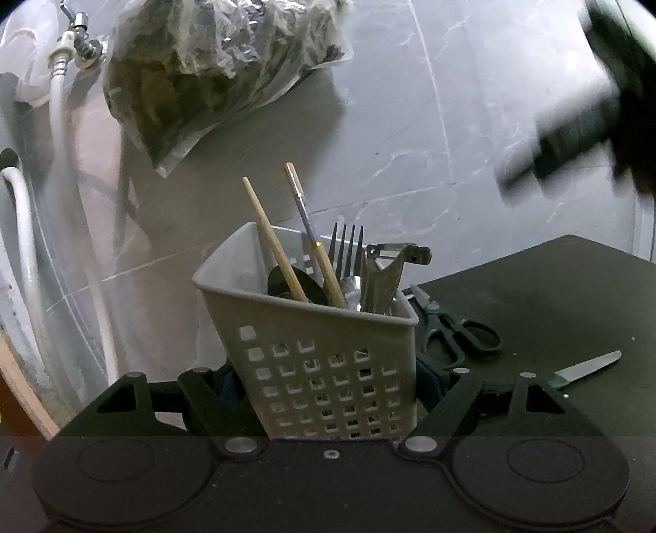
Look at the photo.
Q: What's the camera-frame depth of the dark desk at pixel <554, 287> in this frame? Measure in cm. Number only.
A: 34.4
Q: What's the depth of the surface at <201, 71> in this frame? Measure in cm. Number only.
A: 17.9
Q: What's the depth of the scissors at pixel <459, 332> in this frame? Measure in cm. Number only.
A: 30.5
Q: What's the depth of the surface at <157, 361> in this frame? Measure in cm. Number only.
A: 40.3
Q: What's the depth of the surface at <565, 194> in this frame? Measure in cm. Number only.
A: 47.5
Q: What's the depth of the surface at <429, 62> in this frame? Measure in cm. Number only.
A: 34.8
